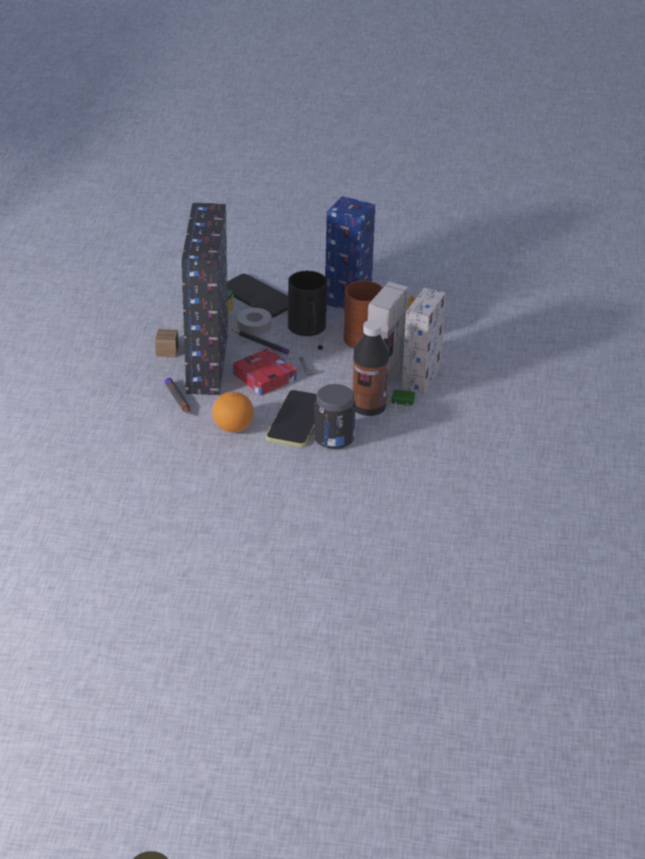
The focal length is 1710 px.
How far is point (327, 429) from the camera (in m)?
2.886
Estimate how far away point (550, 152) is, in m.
3.795
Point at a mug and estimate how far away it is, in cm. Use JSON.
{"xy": [306, 303], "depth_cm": 314.7}
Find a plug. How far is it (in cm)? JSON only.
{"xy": [402, 398], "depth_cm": 301.6}
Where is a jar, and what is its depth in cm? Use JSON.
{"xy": [334, 416], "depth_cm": 286.8}
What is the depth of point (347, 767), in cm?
234.8
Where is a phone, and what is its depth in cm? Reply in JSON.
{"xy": [294, 419], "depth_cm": 296.9}
